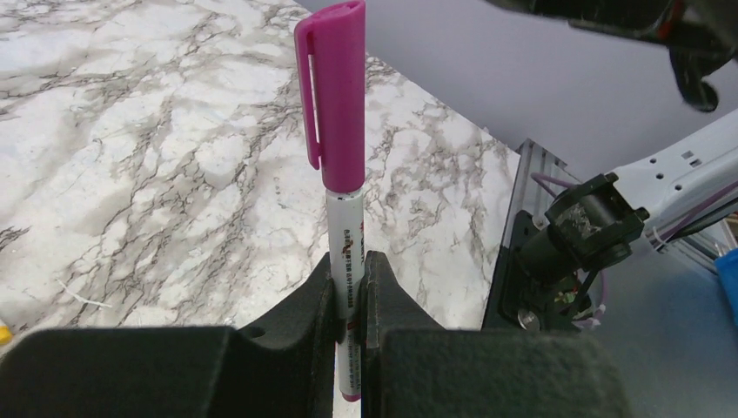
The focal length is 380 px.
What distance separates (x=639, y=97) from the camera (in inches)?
23.03

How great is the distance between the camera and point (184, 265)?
1.025 feet

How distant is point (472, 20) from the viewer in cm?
60.9

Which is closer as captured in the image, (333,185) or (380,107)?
(333,185)

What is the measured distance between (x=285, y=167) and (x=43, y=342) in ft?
1.313

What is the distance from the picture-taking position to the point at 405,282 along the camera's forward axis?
1.307ft

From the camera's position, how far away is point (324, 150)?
88mm

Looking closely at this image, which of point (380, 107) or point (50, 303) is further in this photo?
point (380, 107)

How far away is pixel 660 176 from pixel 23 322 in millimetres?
544

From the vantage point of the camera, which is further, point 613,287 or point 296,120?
point 613,287

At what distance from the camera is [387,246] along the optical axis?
0.419 meters

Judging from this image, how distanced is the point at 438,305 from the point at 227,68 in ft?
1.284

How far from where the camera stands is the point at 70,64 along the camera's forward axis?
0.383m

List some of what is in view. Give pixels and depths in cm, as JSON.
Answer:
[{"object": "pink-capped pen", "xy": [345, 227], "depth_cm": 10.1}]

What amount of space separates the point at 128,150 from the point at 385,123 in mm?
333

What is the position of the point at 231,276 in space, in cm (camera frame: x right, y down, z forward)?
(-12.1, 5.4, 32.4)

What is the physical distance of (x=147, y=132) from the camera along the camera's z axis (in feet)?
1.227

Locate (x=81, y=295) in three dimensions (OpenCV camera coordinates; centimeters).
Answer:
(-21.0, 5.9, 26.9)
